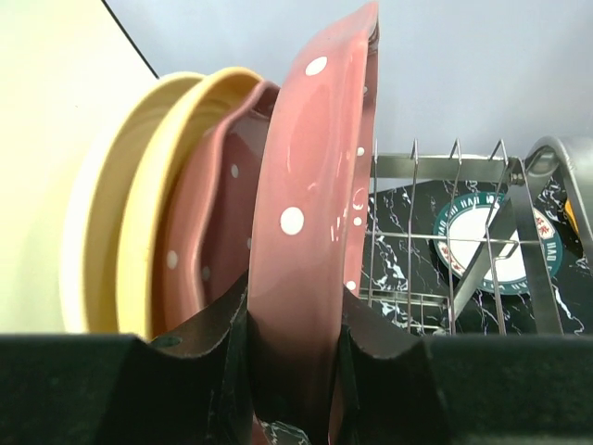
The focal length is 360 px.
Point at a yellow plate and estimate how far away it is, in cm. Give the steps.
Location: (223, 90)
Endpoints: (117, 315), (222, 70)
Span in the image = √((222 - 117)² + (315 - 70)²) = 267 px
Actual span ≈ 10.6 cm
Distance from the camera = focal length × actual span / span in the image = 360 × 10.6 / 267 = 14.3 cm
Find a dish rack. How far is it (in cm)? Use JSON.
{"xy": [520, 178], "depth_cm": 27.2}
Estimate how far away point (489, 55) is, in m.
0.511
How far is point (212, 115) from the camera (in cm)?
15.2
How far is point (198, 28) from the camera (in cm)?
42.1
